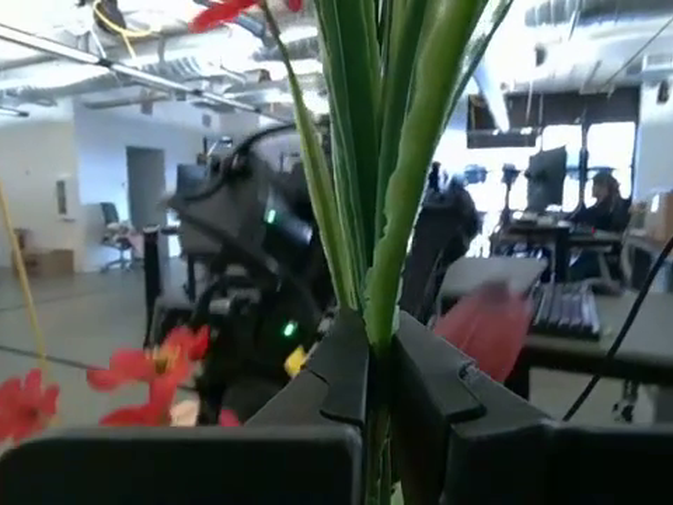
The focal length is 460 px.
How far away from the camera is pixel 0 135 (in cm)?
477.3

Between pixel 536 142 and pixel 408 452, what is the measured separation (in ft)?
15.95

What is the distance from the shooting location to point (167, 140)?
16.897 feet

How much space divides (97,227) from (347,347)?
557.7 cm

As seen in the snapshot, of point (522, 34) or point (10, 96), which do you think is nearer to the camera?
point (522, 34)

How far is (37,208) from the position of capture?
4.86 meters

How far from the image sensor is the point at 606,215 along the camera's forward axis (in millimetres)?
3039

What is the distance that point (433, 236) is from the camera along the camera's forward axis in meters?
0.54

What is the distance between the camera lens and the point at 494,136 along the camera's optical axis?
172.91 inches

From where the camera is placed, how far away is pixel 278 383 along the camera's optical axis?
0.31 m

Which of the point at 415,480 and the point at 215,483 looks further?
the point at 415,480

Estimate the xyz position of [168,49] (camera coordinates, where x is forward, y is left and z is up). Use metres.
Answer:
(4.463, 1.649, 1.992)

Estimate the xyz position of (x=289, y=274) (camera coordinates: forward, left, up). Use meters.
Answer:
(0.306, 0.032, -0.015)

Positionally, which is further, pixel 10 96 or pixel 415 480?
pixel 10 96

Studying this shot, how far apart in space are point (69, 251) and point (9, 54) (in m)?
2.01

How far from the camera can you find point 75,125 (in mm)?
4904

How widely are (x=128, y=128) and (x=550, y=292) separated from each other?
5.08m

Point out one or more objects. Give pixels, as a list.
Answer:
- stems (368, 183)
